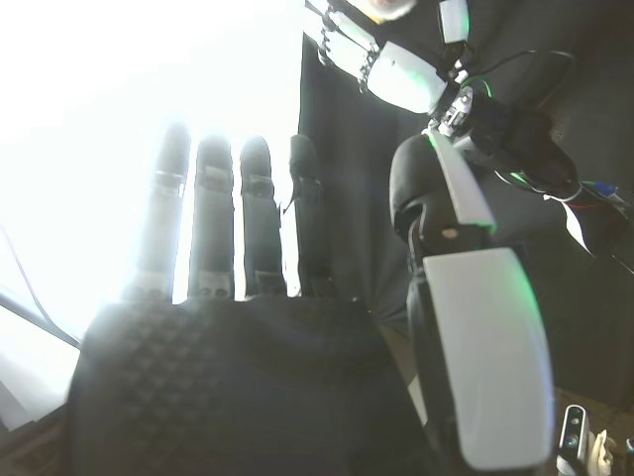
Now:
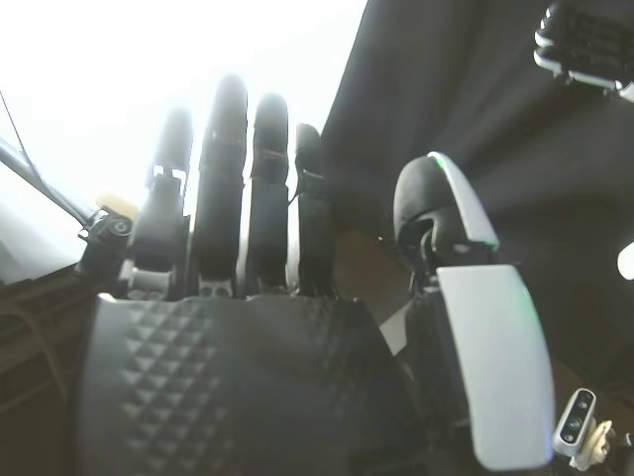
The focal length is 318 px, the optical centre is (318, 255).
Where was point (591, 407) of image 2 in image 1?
[583, 421]
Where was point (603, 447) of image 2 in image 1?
[605, 458]
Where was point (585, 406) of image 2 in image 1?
[578, 421]
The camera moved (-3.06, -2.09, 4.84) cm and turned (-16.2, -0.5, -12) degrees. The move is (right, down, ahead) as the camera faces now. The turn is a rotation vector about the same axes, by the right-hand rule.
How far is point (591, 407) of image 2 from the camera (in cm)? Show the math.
In image 1: (583, 421)
Lens distortion: too large to triangulate
Depth by eye ≈ 29.8 cm
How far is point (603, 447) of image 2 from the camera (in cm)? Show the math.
In image 1: (605, 458)
Lens distortion: too large to triangulate
Depth by eye ≈ 27.3 cm
